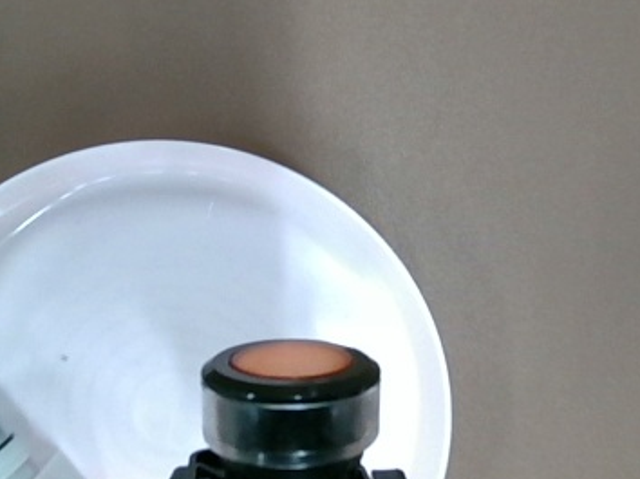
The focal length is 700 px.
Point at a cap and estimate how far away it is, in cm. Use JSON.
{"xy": [290, 362], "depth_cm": 14.3}
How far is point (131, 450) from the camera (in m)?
0.235
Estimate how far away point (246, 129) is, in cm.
23.3
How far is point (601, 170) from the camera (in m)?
0.244
